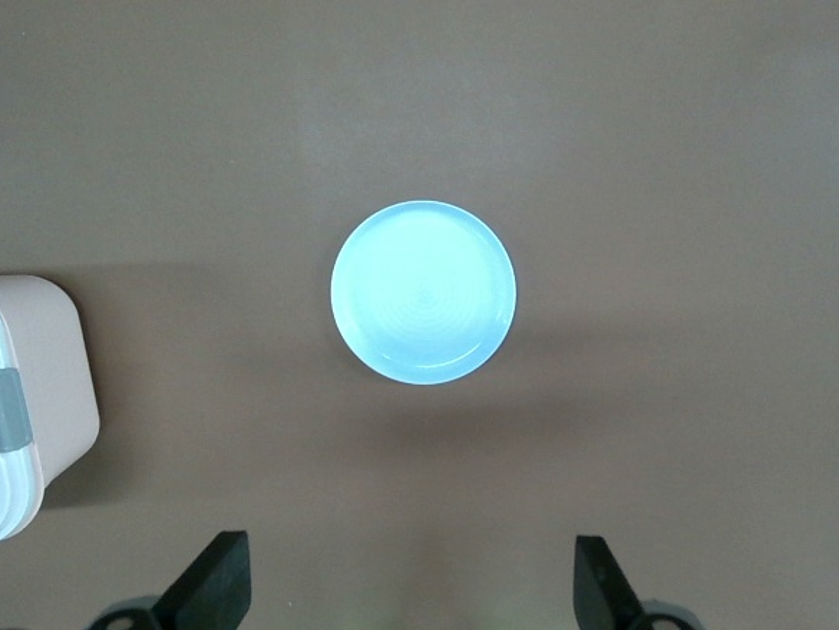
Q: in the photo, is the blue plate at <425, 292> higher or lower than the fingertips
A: higher
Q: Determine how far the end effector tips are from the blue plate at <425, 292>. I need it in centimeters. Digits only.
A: 41.9
